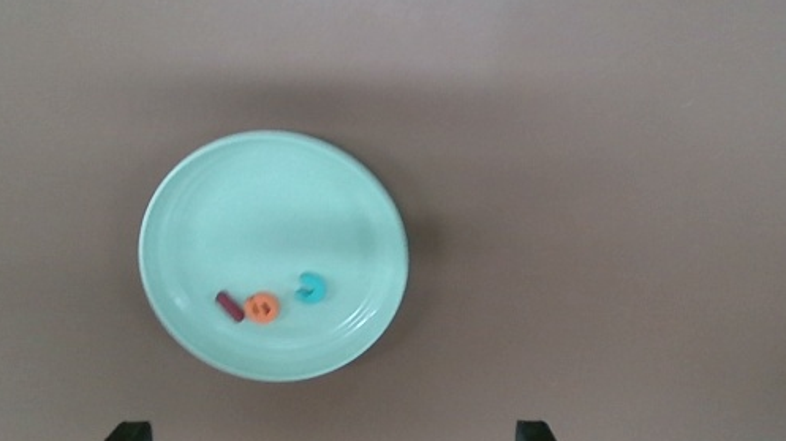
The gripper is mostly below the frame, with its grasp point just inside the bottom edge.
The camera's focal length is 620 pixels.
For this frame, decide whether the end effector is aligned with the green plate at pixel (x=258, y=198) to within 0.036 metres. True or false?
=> False
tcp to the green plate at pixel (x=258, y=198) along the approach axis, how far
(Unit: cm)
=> 29.9
